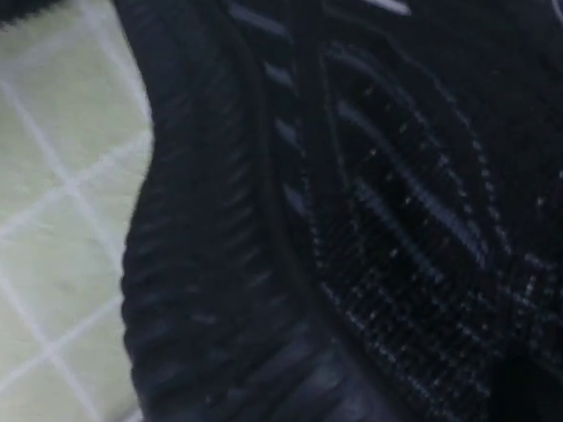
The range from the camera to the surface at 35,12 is 30.8 cm.
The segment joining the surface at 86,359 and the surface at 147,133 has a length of 9.1 cm.
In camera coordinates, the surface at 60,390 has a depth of 32.7 cm.
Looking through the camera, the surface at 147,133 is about 33.7 cm away.
